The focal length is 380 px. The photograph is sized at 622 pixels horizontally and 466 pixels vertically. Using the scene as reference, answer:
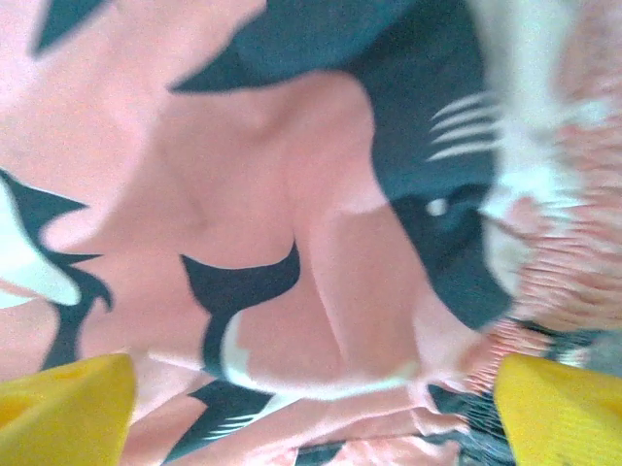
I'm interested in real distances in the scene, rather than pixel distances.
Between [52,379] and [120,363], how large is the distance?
0.01 meters

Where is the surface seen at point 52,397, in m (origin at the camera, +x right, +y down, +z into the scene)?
(-0.048, 0.031, 0.069)

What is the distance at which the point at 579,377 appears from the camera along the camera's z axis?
0.08 m

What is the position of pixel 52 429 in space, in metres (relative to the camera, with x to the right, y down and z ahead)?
(-0.046, 0.035, 0.065)

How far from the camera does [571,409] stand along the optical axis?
0.220 ft

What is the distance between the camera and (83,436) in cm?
7.4

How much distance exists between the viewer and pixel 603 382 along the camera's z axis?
0.07 m

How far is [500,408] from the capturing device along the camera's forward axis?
9.1 cm

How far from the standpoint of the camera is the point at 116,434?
0.09 metres

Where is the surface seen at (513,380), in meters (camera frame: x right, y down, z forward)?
(0.045, 0.034, 0.086)

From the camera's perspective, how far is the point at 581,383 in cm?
7.3

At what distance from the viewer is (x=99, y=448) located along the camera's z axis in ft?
0.26

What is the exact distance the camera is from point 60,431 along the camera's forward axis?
0.07m
